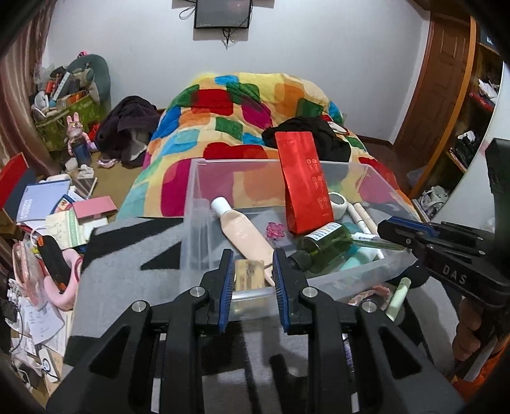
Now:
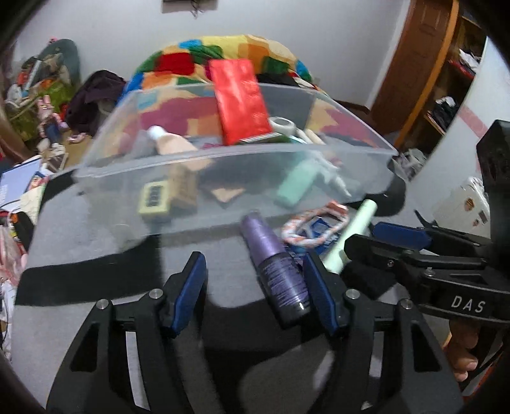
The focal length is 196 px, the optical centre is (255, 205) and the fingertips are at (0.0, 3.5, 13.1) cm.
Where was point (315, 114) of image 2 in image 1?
[363, 186]
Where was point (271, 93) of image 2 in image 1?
[329, 169]
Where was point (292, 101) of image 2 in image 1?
[345, 176]
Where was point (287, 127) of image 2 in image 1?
[342, 206]
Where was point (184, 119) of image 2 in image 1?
[241, 187]
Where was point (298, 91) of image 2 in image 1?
[353, 168]
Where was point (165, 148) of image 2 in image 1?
[229, 226]
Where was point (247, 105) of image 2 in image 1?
[312, 188]
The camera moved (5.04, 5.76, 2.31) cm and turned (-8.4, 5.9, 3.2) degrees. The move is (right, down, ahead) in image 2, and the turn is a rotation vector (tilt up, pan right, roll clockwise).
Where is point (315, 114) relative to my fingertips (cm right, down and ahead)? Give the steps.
Match in image 1: (363, 186)
Lens distortion: too large to triangulate
Depth ≈ 25.9 cm
Right of the camera ≈ 8.9 cm
Down from the camera ≈ -13.6 cm
Offset = (right, down, depth) - fingertips = (8.9, -13.6, 25.9) - (0.0, 3.5, 13.1) = (8.9, -17.1, 12.8) cm
Would closing now pinch that exact spot? no
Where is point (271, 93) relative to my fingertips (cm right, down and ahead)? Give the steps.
Match in image 1: (329, 169)
Lens distortion: too large to triangulate
Depth ≈ 22.7 cm
Right of the camera ≈ 2.1 cm
Down from the camera ≈ -14.8 cm
Offset = (right, down, depth) - fingertips = (2.1, -14.8, 22.7) - (0.0, 3.5, 13.1) = (2.1, -18.3, 9.6) cm
Would closing now pinch that exact spot? no
